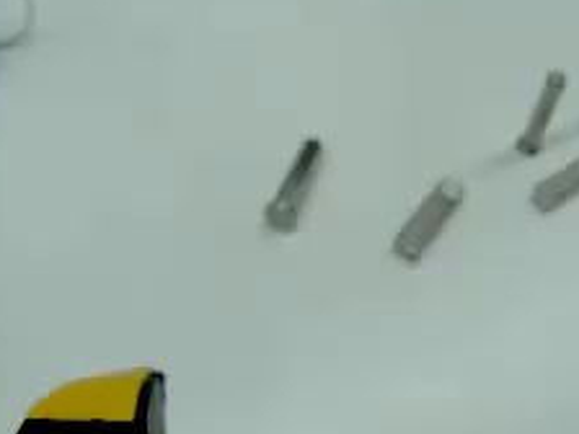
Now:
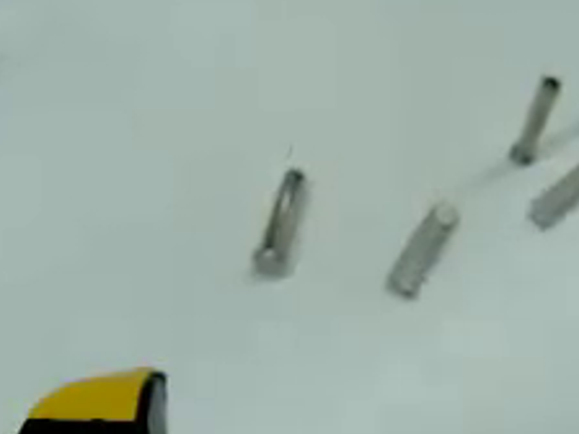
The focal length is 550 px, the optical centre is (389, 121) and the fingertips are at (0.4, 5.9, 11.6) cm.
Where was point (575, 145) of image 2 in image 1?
[578, 142]
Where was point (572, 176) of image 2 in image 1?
[572, 168]
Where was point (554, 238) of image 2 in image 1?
[554, 223]
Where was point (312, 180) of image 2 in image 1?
[327, 149]
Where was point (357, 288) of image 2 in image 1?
[363, 252]
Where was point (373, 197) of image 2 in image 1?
[383, 169]
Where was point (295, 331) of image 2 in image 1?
[300, 291]
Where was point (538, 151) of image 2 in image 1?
[543, 144]
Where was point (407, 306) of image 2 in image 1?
[410, 271]
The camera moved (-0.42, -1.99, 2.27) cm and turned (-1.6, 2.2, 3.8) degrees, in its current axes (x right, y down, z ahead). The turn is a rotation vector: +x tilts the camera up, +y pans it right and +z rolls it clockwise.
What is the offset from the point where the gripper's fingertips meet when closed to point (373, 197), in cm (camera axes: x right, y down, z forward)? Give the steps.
Match in image 1: (383, 169)
Lens distortion: small
With the camera's turn undone = (383, 169) rotated by (1.6, -2.2, -3.8) degrees = (365, 155)
Disparity in y = 155 − 197 = -42 px
Pixels from centre = 155 − 121 = 34 px
Depth = (focal length × move down − pixels from centre × move ahead) / disparity = (550 × (-1.99) − 34 × 2.27) / (-42) = (-1094.5 − 77.18) / (-42) = -1171.68 / (-42) = 27.9 cm
Right of the camera = (x − centre x) × depth / focal length = (373 − 389) × 27.9 / 550 = -0.8 cm
Down from the camera = (y − centre y) × depth / focal length = (197 − 121) × 27.9 / 550 = 3.9 cm
Offset = (right, down, depth) − fingertips = (-0.8, 3.9, 27.9) − (0.4, 5.9, 11.6) = (-1.2, -2.0, 16.3) cm
If I closed now, would that point be between the fingertips? no
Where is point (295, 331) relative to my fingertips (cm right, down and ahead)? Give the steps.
Match in image 1: (300, 291)
Lens distortion: too large to triangulate
Depth ≈ 22.5 cm
Right of the camera ≈ -4.1 cm
Down from the camera ≈ 9.2 cm
Offset = (right, down, depth) − fingertips = (-4.1, 9.2, 22.5) − (0.4, 5.9, 11.6) = (-4.5, 3.3, 10.9) cm
If I closed now, would that point be between the fingertips? no
